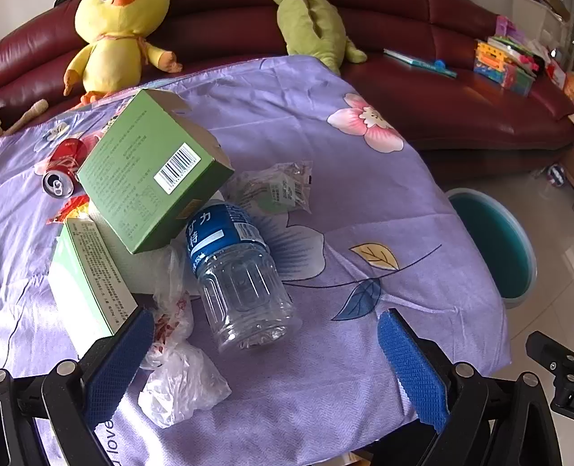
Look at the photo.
> From this vantage point, how far off is the green plush at (309,20) in centimetres? Leave out the unit.
67.9
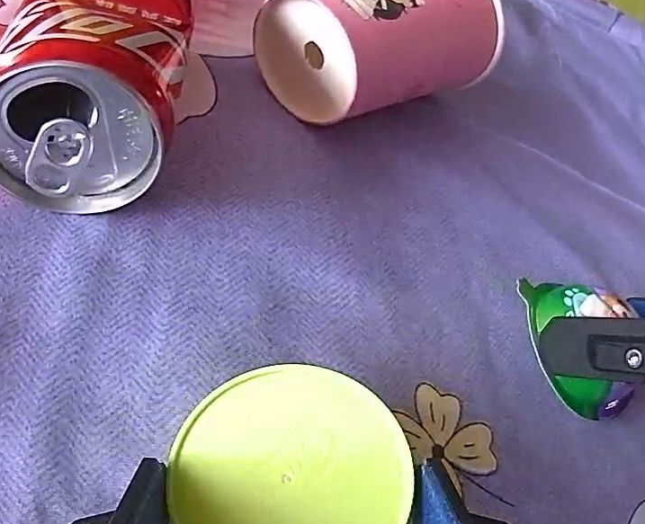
> From this vantage point, how far off is the spot at (283,315) in centimetres? Leave out the unit.
16.0
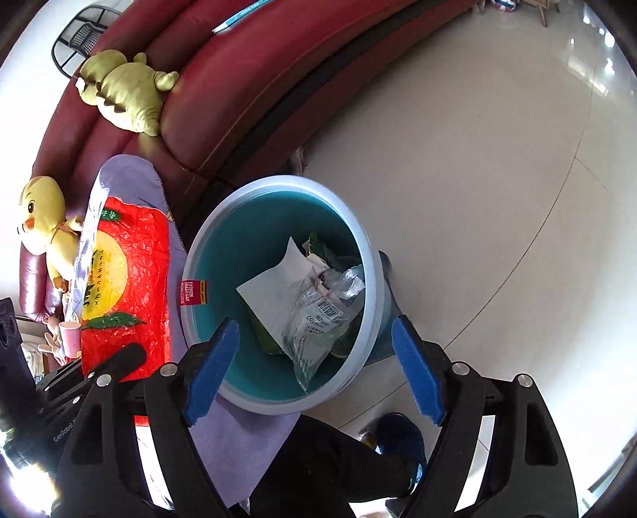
> From this vantage point, how far off is the white paper sheet at (275,287) in centimetres? Leave out the unit.
31.2
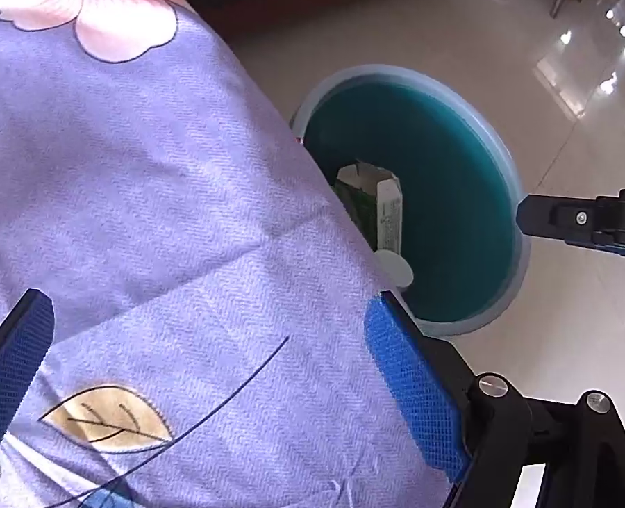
> From this vantage point, how far off is the purple cloth at (52,120) in centimetres? Leave out the unit.
17.6
